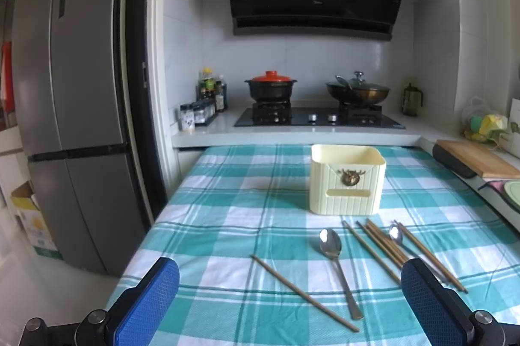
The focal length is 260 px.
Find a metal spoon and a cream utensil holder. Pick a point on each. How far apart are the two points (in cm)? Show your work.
Metal spoon: at (330, 242), depth ≈ 48.0 cm
Cream utensil holder: at (347, 174), depth ≈ 54.4 cm
Difference in the image plane ≈ 13.5 cm
Depth difference = 54.4 - 48.0 = 6.4 cm
Total distance = √(difference in the image plane² + depth difference²) = √(13.5² + 6.4²) = 14.9 cm
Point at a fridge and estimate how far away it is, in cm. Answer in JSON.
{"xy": [85, 180], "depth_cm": 99.4}
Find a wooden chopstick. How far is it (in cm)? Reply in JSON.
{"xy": [292, 286], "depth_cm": 40.1}
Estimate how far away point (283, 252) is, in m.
0.481
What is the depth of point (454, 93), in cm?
102.8
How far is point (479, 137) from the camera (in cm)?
93.7
